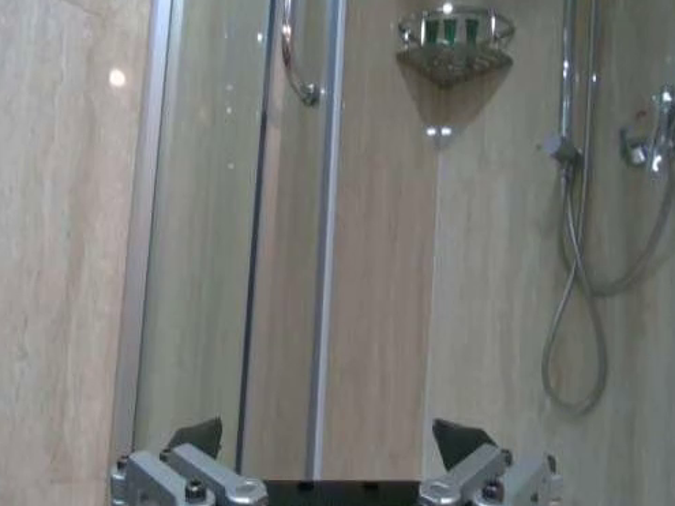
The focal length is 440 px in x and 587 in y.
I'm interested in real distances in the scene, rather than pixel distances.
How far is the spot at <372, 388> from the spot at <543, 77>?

71.6cm

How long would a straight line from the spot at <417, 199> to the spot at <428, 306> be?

22.9cm

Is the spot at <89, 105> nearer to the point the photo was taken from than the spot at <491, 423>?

yes

